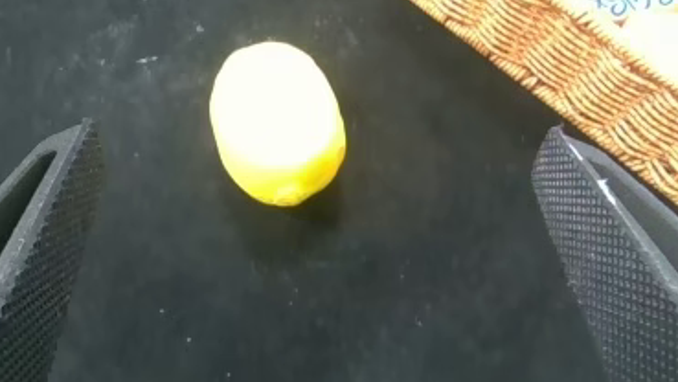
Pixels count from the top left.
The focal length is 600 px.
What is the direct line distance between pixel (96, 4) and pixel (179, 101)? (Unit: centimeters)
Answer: 8.8 centimeters.
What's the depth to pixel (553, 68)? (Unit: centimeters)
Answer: 32.1 centimeters.
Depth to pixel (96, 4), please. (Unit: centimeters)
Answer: 34.3 centimeters.
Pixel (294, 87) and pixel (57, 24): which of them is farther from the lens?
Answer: Pixel (57, 24).
